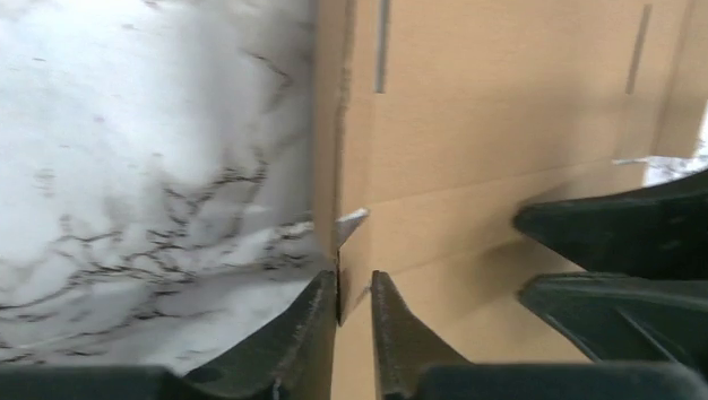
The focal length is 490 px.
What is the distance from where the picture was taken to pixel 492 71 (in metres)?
0.204

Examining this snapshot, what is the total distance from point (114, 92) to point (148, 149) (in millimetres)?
16

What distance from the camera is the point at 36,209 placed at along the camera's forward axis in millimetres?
115

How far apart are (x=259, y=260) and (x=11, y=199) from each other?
6.6 cm

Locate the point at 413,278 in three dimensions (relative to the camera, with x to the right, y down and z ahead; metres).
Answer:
(0.025, 0.033, 0.203)

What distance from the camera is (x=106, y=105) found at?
4.73 inches

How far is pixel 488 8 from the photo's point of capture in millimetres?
193

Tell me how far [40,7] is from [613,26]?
0.841 feet

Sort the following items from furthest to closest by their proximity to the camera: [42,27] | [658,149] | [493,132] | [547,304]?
[658,149], [493,132], [547,304], [42,27]

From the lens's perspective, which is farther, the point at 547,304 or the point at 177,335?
the point at 547,304

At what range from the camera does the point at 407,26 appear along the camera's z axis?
171mm

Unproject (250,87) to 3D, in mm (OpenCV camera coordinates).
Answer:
(-29, -32, 141)

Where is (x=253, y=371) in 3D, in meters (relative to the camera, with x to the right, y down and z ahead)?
(-0.015, 0.026, 0.074)

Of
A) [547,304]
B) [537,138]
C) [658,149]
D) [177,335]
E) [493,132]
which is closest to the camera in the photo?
[177,335]

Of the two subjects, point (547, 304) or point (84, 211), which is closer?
point (84, 211)

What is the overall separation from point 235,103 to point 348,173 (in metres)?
0.043

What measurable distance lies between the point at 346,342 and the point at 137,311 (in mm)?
79

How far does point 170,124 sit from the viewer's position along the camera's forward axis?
0.426ft

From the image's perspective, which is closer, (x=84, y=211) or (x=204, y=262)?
(x=84, y=211)

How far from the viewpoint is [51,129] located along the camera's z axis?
11.4 centimetres

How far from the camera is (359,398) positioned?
0.641 ft

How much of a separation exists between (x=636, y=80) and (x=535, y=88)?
0.104 metres

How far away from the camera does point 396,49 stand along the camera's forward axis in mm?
171
